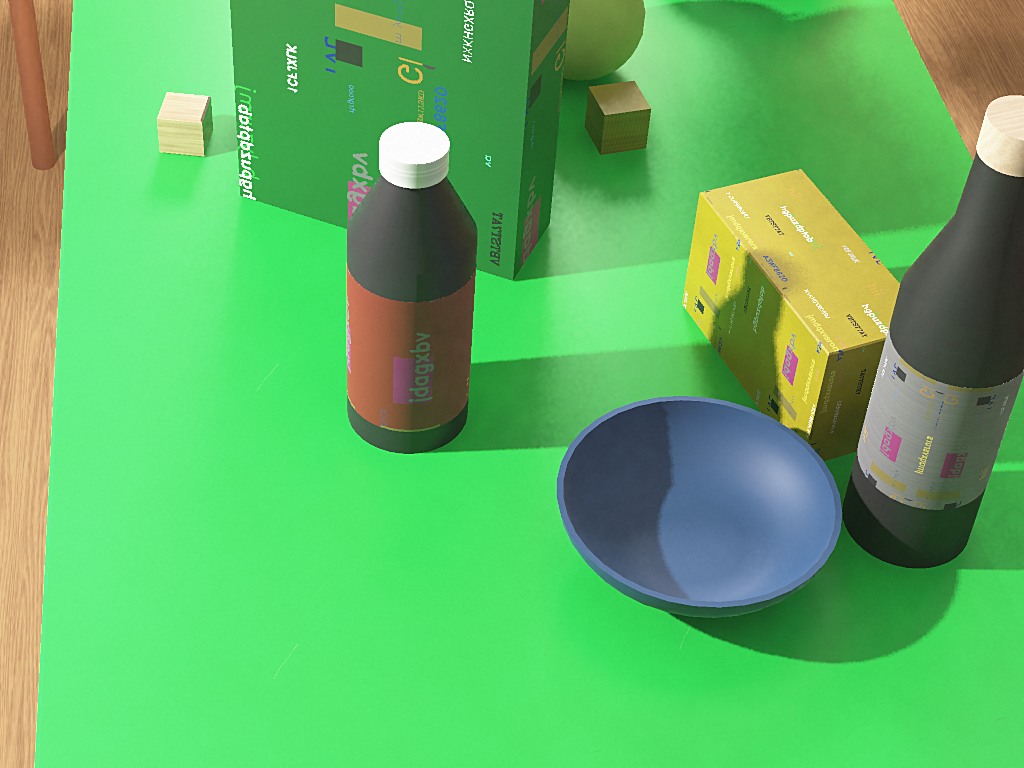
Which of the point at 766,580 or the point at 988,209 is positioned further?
the point at 766,580

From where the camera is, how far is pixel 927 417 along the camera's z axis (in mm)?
810

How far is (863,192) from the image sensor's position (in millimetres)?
1074

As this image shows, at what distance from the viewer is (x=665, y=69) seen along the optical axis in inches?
45.32

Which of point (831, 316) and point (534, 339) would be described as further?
point (534, 339)

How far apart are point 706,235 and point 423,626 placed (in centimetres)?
25.3

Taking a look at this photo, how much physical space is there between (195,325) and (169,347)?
20mm

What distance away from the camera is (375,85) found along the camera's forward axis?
95.2cm

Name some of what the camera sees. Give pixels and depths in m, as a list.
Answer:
- block (185,124): 1.048 m

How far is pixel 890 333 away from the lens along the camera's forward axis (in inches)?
32.05

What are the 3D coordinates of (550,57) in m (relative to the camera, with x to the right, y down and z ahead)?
(0.019, -0.161, 0.938)

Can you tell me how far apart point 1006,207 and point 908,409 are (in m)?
0.107

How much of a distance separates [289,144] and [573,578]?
295 millimetres

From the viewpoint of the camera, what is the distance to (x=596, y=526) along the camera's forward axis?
2.851ft

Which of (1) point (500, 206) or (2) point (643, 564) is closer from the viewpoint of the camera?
(2) point (643, 564)

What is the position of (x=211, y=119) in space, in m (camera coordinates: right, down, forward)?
(-0.169, -0.149, 1.072)

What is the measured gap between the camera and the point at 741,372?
0.950 metres

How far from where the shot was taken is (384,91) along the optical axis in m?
0.953
